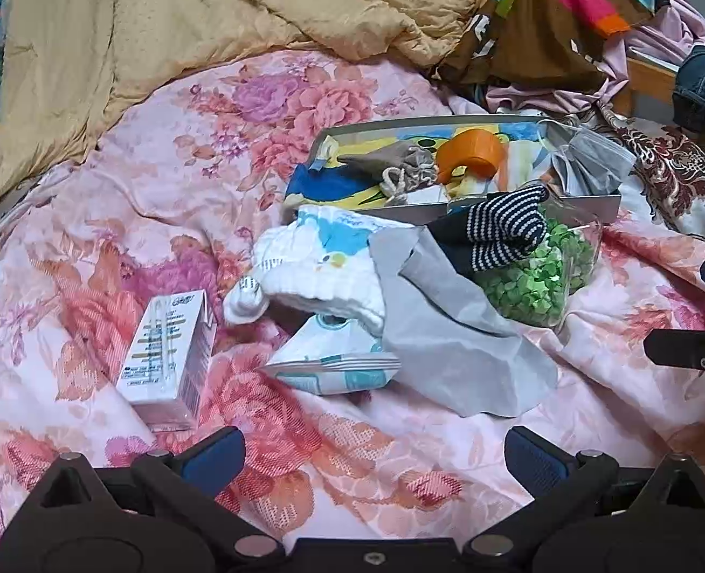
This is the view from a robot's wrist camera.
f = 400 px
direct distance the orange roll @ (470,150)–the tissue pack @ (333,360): 29.2 cm
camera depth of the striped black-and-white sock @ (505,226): 26.0 cm
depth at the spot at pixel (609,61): 49.4 cm
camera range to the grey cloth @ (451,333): 25.0 cm
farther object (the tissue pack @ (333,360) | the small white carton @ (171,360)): the small white carton
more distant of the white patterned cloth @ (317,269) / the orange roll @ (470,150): the orange roll
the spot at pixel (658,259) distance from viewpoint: 31.4 cm
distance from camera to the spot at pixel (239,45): 63.9 cm
